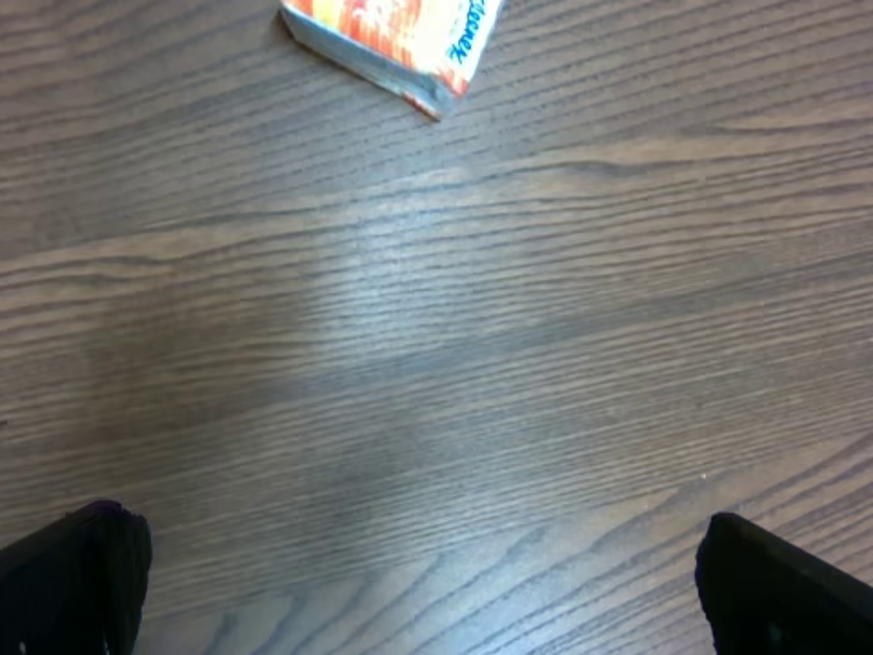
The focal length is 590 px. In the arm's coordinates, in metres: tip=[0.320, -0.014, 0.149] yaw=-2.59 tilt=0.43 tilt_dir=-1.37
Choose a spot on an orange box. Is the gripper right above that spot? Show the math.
Orange box: pixel (408, 42)
Going straight down, the gripper lands at: (356, 390)
Gap right in the picture ≈ 0.016 m
Gap up in the picture ≈ 0.133 m
Picture right, in the arm's axes = (cos(yaw), sin(yaw)) = (cos(-2.59), sin(-2.59)) = (-0.852, -0.524)
Picture up, in the arm's axes = (-sin(yaw), cos(yaw)) = (0.524, -0.852)
Move = gap right · picture right + gap up · picture up = 0.016 · (-0.852, -0.524) + 0.133 · (0.524, -0.852) = (0.056, -0.122) m
Goal = tip + move = (0.320, -0.014) + (0.056, -0.122) = (0.376, -0.136) m
Length of the move = √(0.056² + (-0.122)²) = 0.134 m
Lined up (within 0.02 m)? 0.134 ≥ 0.02, so no
